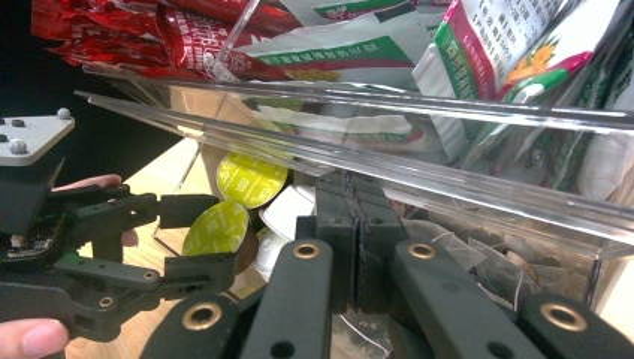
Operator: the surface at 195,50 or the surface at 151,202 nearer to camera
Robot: surface at 195,50
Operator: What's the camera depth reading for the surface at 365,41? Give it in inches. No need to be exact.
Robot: 4
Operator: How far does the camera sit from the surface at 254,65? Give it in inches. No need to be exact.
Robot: 5
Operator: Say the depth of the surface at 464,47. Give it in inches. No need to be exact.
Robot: 3
